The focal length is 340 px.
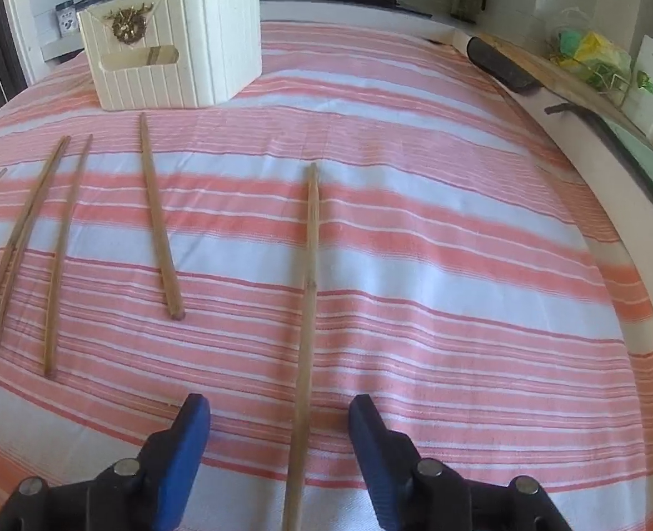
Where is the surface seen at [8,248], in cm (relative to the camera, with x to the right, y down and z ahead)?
(-20.5, -2.0, 15.1)

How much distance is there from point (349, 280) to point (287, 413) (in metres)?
0.068

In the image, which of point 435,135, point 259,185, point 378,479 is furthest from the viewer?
point 435,135

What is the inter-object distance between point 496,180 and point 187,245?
227mm

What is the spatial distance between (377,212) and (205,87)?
0.645ft

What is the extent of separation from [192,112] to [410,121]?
19.5cm

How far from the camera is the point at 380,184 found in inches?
8.35

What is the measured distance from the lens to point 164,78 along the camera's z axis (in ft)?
0.828

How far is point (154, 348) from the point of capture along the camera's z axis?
0.416 feet

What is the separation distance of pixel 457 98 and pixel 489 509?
410mm

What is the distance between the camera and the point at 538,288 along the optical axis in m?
0.174

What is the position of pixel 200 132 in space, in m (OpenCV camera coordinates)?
(-0.095, -0.108, 0.244)

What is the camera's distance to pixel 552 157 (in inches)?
12.03

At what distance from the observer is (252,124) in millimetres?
256

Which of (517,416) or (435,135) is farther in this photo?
(435,135)

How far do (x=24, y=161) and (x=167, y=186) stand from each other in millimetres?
197

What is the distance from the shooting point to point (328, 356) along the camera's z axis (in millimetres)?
133

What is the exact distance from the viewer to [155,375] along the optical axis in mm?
119

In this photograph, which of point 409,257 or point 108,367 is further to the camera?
point 409,257

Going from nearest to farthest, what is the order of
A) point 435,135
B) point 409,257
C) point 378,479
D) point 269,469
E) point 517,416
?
point 378,479 → point 269,469 → point 517,416 → point 409,257 → point 435,135

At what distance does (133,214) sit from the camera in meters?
0.179

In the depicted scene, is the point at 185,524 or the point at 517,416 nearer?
the point at 185,524

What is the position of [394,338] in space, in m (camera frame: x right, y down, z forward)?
(0.030, 0.030, 0.142)
